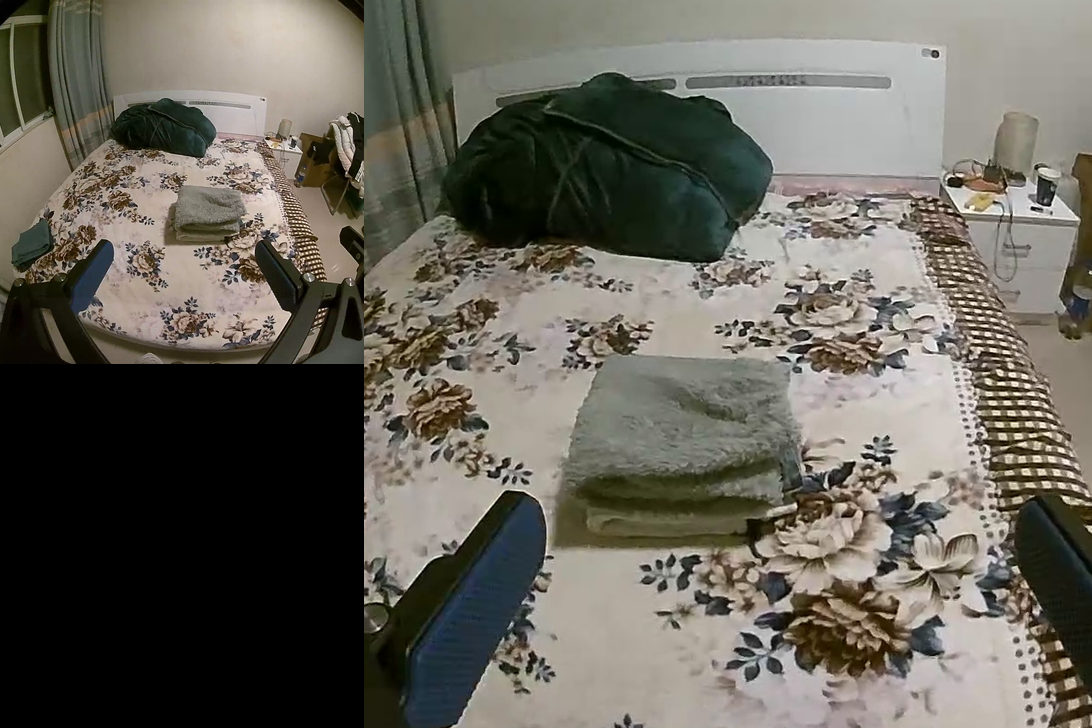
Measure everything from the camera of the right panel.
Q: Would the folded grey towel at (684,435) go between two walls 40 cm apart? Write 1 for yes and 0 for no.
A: 1
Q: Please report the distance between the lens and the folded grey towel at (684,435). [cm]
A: The camera is 74.2 cm from the folded grey towel at (684,435).
